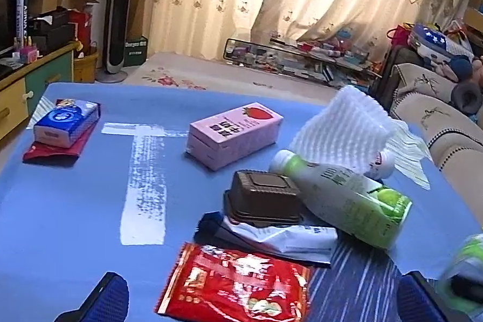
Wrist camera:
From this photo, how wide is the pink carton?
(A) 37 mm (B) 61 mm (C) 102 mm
(B)

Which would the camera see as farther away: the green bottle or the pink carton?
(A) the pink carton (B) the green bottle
(A)

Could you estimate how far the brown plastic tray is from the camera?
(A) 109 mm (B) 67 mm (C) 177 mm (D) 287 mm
(D)

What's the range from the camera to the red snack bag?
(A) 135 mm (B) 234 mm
(B)

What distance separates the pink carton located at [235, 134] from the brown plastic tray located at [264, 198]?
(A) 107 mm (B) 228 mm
(A)

